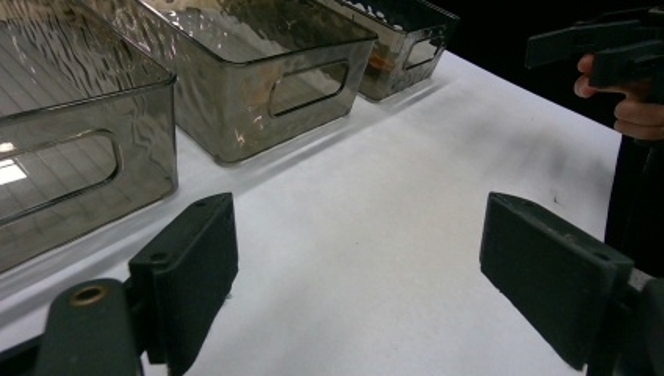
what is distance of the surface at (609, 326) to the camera 6.6cm
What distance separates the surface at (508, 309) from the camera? 20.8cm
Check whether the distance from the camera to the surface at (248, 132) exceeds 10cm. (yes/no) Yes
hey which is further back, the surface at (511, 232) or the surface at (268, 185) The surface at (268, 185)
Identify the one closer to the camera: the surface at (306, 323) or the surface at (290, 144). The surface at (306, 323)
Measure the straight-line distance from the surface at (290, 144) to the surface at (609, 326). 23.3cm
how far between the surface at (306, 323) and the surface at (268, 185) 9.9cm
